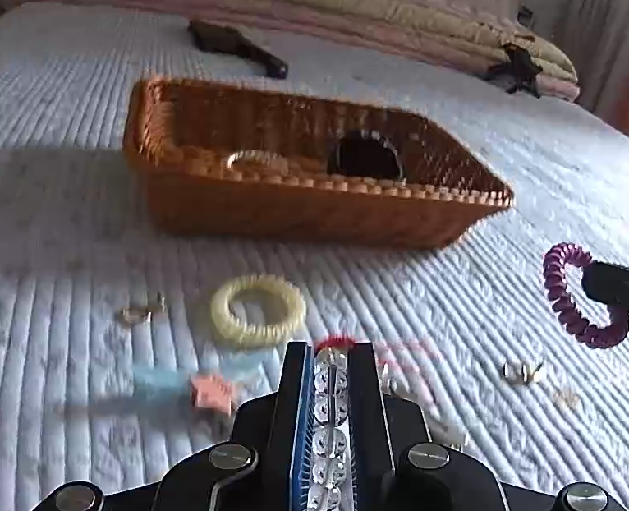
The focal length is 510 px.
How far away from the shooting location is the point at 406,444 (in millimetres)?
83

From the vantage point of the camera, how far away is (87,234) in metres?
0.307

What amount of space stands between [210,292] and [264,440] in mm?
219

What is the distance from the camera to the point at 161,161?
281 millimetres

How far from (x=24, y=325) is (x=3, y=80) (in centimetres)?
41.6

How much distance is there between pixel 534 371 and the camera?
0.296 meters

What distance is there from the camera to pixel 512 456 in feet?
0.785

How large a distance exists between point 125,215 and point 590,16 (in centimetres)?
242.9

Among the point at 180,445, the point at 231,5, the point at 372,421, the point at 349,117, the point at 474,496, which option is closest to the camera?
the point at 474,496

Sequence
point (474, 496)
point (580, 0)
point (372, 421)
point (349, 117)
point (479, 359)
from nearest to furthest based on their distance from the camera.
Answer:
point (474, 496) → point (372, 421) → point (479, 359) → point (349, 117) → point (580, 0)

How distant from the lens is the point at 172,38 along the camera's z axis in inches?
32.48

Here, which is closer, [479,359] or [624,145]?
[479,359]

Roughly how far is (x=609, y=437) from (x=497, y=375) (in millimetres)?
85

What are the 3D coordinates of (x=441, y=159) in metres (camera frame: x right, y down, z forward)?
(0.117, -0.088, 0.454)

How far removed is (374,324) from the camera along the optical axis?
307 millimetres

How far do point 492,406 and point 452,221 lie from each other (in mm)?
149

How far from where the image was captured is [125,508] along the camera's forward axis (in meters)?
0.067

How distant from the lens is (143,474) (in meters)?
0.188

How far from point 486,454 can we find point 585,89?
2.293 metres

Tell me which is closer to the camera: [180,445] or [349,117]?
[180,445]

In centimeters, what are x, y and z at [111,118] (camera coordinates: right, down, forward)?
(-20.5, -13.4, 46.8)

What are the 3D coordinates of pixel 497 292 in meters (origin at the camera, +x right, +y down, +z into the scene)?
(0.141, 0.030, 0.376)

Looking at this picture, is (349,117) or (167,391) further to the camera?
(349,117)
